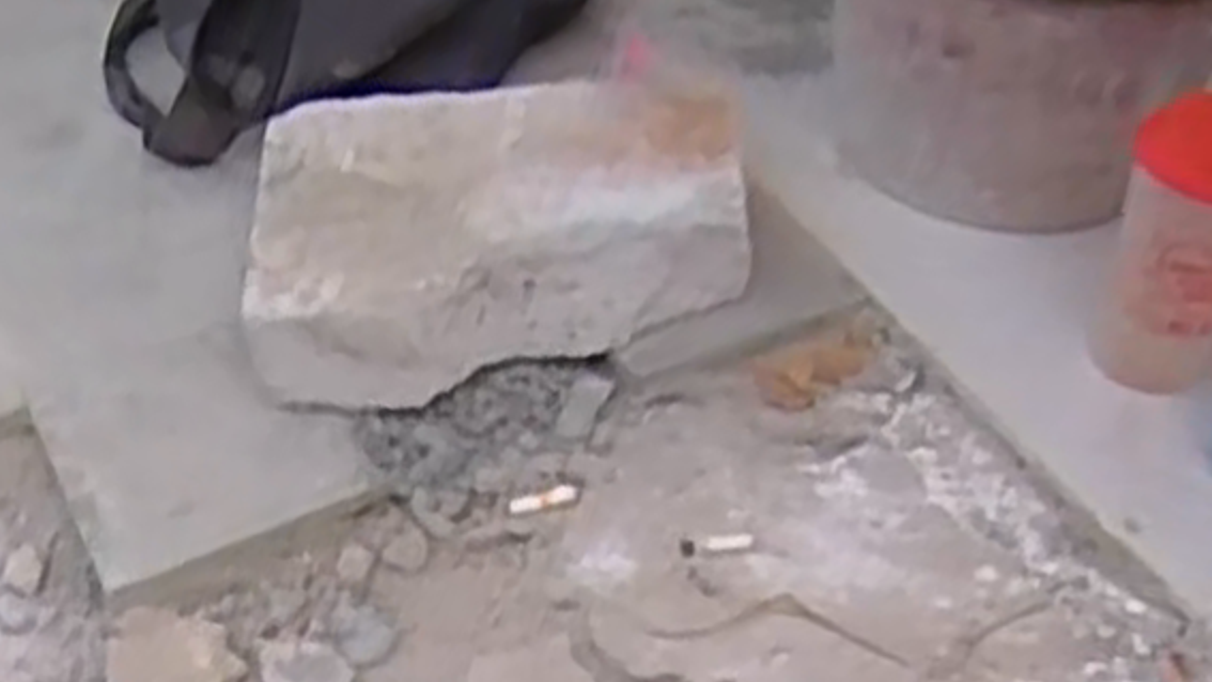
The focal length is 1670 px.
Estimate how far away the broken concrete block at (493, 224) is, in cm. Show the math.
Opposite edges: (245, 266), (748, 224)
Physical size ≈ 28.4 cm
Size in the image = sqrt((748 - 245)^2 + (266 - 224)^2) = 505 px
Distance from the camera = focal length * physical size / size in the image = 1670 * 28.4 / 505 = 93.9 cm
